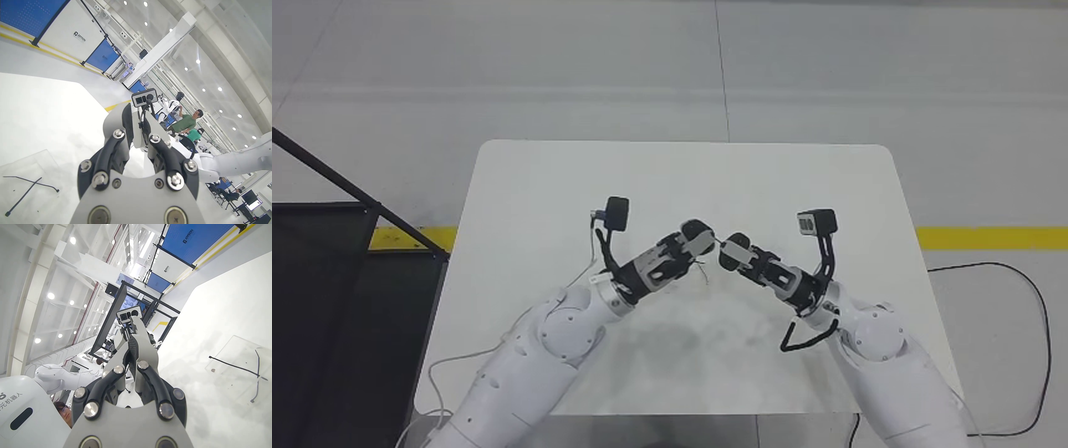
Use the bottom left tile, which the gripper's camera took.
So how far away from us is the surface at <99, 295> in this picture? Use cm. approximately 478.2 centimetres
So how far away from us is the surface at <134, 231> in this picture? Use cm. approximately 393.4 centimetres
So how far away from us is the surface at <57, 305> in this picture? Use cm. approximately 310.6 centimetres
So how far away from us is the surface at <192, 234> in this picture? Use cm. approximately 179.6 centimetres
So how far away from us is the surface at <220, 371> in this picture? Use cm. approximately 23.3 centimetres
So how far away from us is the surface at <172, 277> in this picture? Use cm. approximately 358.2 centimetres
